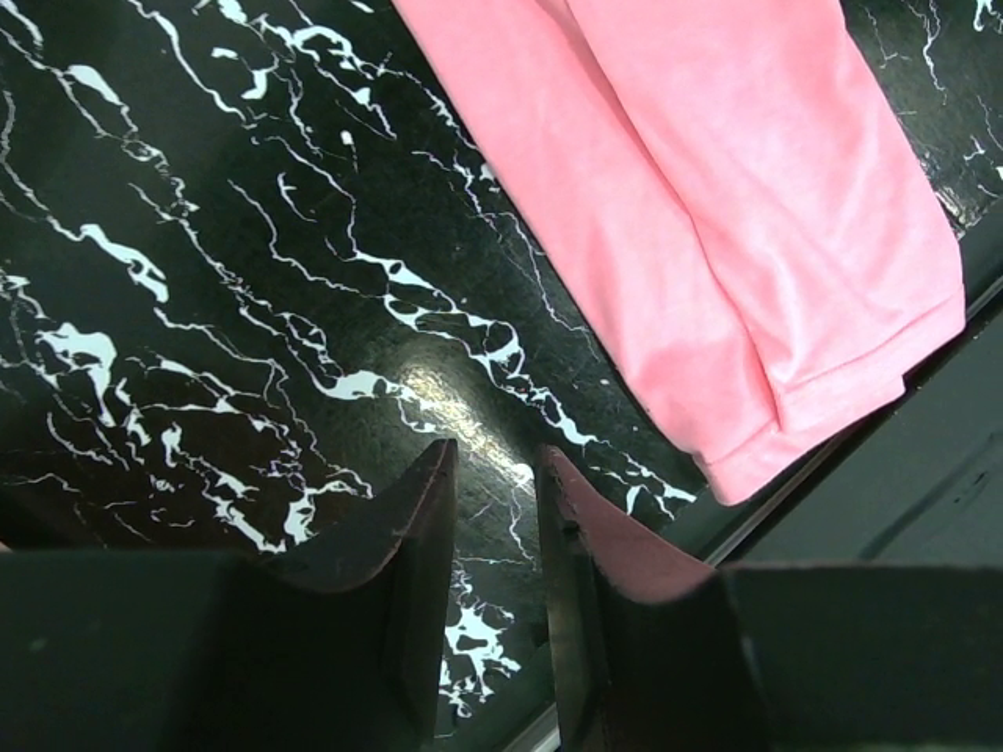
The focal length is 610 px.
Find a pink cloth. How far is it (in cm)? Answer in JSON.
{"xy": [706, 160], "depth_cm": 28.5}
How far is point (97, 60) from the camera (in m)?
0.286
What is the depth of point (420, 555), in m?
0.087
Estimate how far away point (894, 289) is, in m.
0.307
